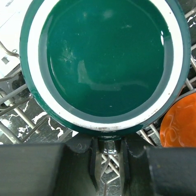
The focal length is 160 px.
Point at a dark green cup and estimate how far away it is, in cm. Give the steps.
Location: (104, 61)
Opposite edges: (21, 68), (188, 68)
Size in the image = 188 - 21 = 167 px
Actual size ≈ 7.9 cm
Distance = focal length * actual size / size in the image = 160 * 7.9 / 167 = 7.6 cm
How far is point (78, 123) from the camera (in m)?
0.080
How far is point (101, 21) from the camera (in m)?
0.076
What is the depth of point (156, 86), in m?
0.081
